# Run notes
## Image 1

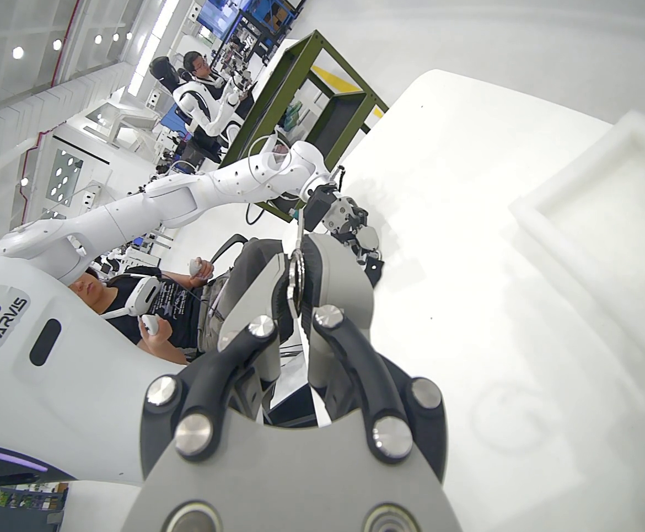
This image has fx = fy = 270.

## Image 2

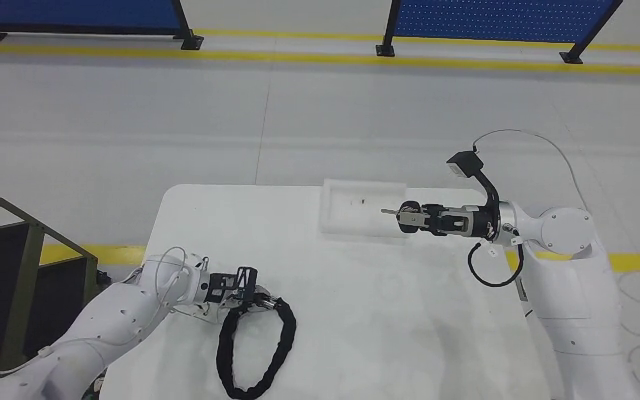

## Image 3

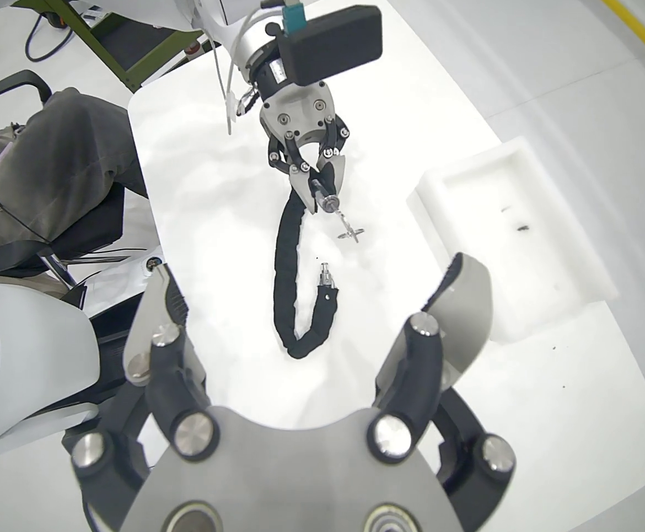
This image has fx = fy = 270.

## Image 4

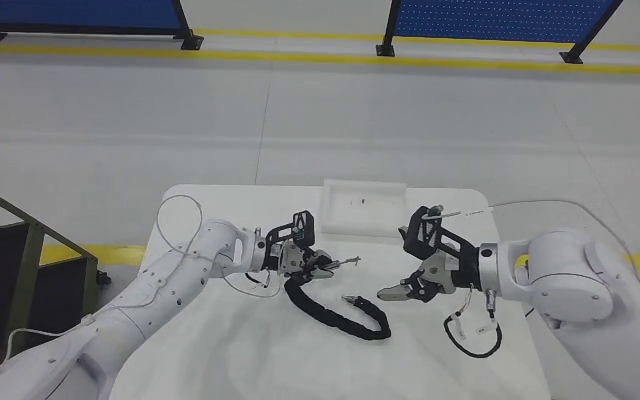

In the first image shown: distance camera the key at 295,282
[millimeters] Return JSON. {"estimate_mm": 114}
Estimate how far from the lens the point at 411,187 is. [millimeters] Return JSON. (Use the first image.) {"estimate_mm": 523}
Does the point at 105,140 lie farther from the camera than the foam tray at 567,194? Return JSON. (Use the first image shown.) {"estimate": true}
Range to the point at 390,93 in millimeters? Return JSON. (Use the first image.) {"estimate_mm": 1734}
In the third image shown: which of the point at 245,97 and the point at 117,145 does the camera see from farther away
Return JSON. {"estimate": "point at 117,145"}
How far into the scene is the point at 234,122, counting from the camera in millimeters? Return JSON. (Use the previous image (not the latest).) {"estimate_mm": 483}
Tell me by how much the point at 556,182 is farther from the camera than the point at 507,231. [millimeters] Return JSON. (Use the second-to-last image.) {"estimate_mm": 623}
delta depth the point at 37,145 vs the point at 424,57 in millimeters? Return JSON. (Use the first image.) {"estimate_mm": 2137}
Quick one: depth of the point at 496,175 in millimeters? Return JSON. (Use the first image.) {"estimate_mm": 405}
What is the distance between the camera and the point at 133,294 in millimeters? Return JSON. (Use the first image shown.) {"estimate_mm": 834}
